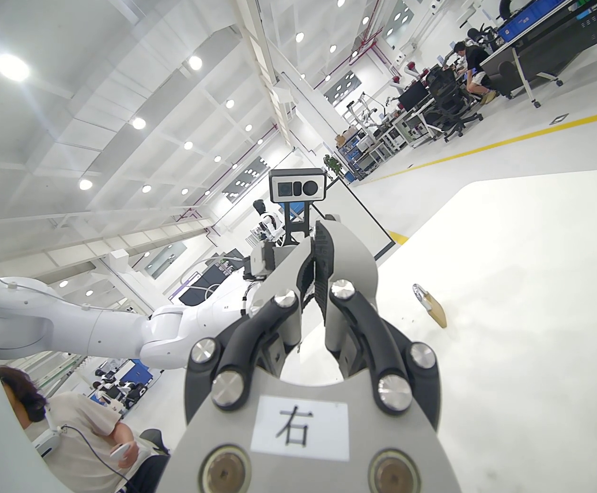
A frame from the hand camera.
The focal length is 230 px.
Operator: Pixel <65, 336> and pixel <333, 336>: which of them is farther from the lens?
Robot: Pixel <65, 336>
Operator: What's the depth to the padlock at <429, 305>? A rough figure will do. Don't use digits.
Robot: Three hundred six millimetres
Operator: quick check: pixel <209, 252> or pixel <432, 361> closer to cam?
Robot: Pixel <432, 361>
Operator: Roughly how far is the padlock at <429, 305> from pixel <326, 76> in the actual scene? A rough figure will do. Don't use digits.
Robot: Six thousand six hundred forty-three millimetres
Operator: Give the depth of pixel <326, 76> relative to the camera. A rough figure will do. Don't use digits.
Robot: Five thousand three hundred thirty-four millimetres
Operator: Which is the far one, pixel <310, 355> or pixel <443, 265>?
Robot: Pixel <310, 355>
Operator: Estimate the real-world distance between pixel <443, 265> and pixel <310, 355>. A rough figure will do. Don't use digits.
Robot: Three hundred twenty-nine millimetres
